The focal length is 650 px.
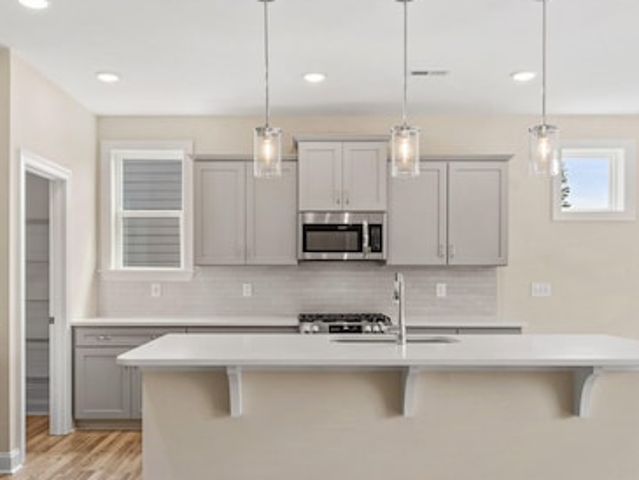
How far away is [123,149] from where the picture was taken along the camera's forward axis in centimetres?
592

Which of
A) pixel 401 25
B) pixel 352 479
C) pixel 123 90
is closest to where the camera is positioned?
pixel 352 479

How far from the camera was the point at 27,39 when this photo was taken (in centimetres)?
403

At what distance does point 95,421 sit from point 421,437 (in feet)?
10.1

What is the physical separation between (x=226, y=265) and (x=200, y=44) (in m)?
2.01

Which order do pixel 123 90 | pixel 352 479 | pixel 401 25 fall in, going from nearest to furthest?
pixel 352 479 → pixel 401 25 → pixel 123 90

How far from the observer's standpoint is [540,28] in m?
3.97

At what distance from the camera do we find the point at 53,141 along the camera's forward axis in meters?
4.90

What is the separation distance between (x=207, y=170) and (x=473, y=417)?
10.6ft

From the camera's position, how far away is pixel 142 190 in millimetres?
5999

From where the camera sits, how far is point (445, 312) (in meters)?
5.80

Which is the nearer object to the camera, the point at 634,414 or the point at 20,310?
the point at 634,414

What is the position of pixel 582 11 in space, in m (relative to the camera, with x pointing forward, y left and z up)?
(3.74, -1.44, 1.25)

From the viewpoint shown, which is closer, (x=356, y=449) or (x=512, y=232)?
(x=356, y=449)

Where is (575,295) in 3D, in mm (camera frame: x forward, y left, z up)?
(5870, -2285, -502)

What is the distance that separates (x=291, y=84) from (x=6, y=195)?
2195 millimetres

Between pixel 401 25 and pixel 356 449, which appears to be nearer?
pixel 356 449

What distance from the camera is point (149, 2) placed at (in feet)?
11.7

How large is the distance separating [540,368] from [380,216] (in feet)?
8.14

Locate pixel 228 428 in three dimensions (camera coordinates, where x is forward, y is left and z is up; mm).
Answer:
(3170, 456, -942)

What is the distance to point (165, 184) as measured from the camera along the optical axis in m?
6.00

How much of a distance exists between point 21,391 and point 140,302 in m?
1.73

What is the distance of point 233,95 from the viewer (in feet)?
17.4
